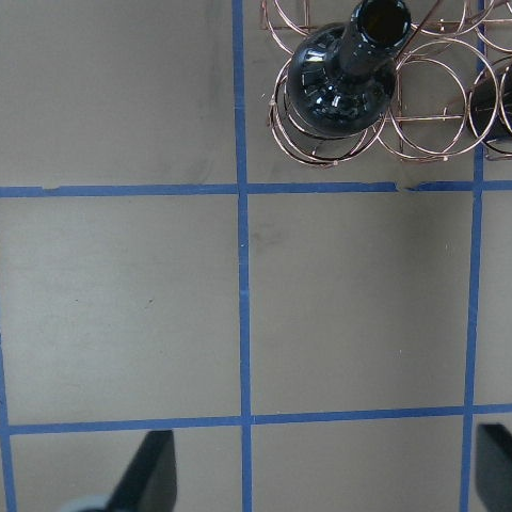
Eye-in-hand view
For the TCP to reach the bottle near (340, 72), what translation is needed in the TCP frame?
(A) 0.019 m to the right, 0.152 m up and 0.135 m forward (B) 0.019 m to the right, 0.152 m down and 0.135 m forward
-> A
